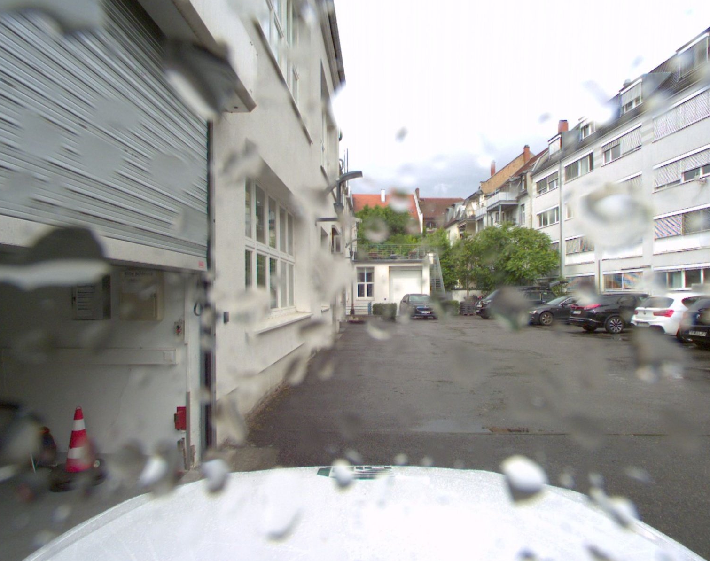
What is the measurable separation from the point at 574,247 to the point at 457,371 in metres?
33.5

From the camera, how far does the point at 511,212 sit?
4971cm

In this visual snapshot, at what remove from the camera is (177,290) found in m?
3.96

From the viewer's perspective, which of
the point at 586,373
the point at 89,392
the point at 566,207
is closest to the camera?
the point at 89,392

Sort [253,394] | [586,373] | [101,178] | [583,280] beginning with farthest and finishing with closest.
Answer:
[583,280]
[586,373]
[253,394]
[101,178]

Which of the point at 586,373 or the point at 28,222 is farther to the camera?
the point at 586,373

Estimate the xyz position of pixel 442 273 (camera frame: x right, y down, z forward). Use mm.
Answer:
(8301, -592, 43545)

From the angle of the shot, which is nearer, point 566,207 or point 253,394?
point 253,394

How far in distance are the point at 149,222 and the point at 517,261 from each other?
123 ft

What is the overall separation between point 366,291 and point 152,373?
2999 centimetres

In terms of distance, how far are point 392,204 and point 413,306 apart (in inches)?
1609

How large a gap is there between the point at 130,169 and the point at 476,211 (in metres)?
58.1

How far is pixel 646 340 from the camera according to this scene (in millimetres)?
13800

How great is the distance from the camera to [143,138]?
9.50 ft

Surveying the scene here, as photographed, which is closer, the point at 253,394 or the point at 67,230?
the point at 67,230

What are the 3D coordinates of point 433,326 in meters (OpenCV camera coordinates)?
(3.44, 2.04, 20.23)

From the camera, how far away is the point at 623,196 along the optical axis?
31334mm

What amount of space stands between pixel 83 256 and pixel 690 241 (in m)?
30.9

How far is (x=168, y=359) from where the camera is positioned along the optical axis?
12.8 ft

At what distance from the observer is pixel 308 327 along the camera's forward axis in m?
9.49

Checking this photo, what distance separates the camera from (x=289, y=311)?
375 inches

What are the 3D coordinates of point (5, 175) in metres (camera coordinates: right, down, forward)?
(-1.37, -0.40, 1.77)

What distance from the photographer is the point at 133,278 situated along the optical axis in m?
3.86
